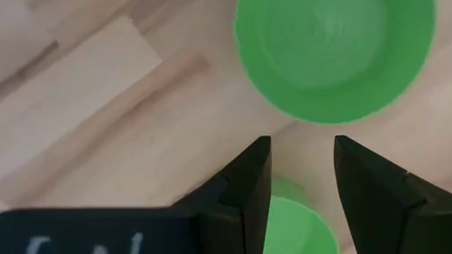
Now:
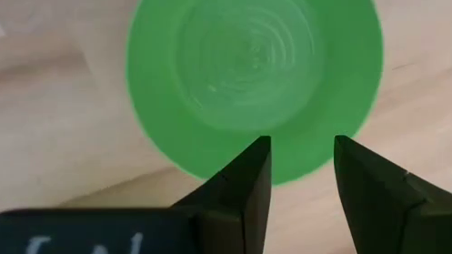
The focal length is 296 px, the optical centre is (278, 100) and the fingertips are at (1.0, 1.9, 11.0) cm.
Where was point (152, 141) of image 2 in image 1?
[269, 101]
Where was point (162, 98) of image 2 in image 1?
[265, 74]
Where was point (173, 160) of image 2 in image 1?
[292, 115]
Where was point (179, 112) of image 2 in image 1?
[278, 82]
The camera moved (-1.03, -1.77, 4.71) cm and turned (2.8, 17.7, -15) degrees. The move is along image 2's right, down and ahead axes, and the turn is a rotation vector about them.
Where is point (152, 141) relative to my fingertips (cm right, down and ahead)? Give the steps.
Same point in image 1: (269, 101)
Lens distortion: small
Corrected for the turn = (269, 101) rotated by (-2.8, -17.7, 15) degrees = (173, 101)
Parallax in y = 101 − 141 = -40 px
Pixels from centre = 101 − 100 = 1 px
Depth = (focal length × move down − pixels from centre × move ahead) ÷ parallax = (296 × (-1.77) − 1 × 4.71) ÷ (-40) = (-523.92 − 4.71) ÷ (-40) = -528.63 ÷ (-40) = 13.2 cm
Right of the camera = (x − centre x) × depth ÷ focal length = (152 − 278) × 13.2 ÷ 296 = -5.6 cm
Down from the camera = (y − centre y) × depth ÷ focal length = (141 − 100) × 13.2 ÷ 296 = 1.8 cm
Offset = (right, down, depth) − fingertips = (-5.6, 1.8, 13.2) − (1.0, 1.9, 11.0) = (-6.6, -0.1, 2.2) cm
Would closing now pinch that exact spot? no
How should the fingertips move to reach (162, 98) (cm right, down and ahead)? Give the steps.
Same point in image 1: (265, 74)
Lens distortion: small
Corrected for the turn = (265, 74) rotated by (-2.8, -17.7, 15) degrees = (176, 72)
Parallax in y = 72 − 98 = -26 px
Pixels from centre = 72 − 100 = -28 px
Depth = (focal length × move down − pixels from centre × move ahead) ÷ parallax = (296 × (-1.77) − (-28) × 4.71) ÷ (-26) = (-523.92 − (-131.88)) ÷ (-26) = -392.04 ÷ (-26) = 15.1 cm
Right of the camera = (x − centre x) × depth ÷ focal length = (162 − 278) × 15.1 ÷ 296 = -5.9 cm
Down from the camera = (y − centre y) × depth ÷ focal length = (98 − 100) × 15.1 ÷ 296 = -0.1 cm
Offset = (right, down, depth) − fingertips = (-5.9, -0.1, 15.1) − (1.0, 1.9, 11.0) = (-6.9, -2.0, 4.1) cm
Would closing now pinch that exact spot? no
